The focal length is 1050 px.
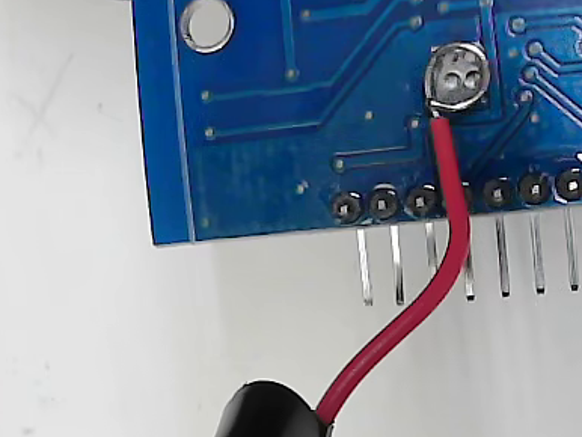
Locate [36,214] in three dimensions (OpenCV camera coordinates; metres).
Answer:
(-0.062, -0.001, 0.245)

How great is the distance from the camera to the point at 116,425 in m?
0.244

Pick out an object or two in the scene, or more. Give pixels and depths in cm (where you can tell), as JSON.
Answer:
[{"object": "ring terminal", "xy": [456, 76]}, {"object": "circuit board", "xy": [333, 95], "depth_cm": 14.7}]

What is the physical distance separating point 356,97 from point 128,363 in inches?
4.70

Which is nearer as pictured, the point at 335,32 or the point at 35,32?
the point at 335,32

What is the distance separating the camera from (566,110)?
141 millimetres

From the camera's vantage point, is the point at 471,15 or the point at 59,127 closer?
the point at 471,15

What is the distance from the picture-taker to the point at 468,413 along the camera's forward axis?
0.226m

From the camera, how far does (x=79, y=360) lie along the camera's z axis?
0.803 feet

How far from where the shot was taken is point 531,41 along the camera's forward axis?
141mm

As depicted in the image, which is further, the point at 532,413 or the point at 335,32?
the point at 532,413

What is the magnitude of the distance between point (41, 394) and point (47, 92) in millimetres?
74

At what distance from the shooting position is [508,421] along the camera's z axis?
0.737 feet

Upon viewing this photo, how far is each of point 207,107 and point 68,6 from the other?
0.350ft

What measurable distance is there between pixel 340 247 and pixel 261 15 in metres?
0.092

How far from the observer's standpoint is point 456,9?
0.467 ft

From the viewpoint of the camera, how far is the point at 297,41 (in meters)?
0.147

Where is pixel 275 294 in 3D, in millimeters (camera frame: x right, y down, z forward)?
(-4, 17, 234)
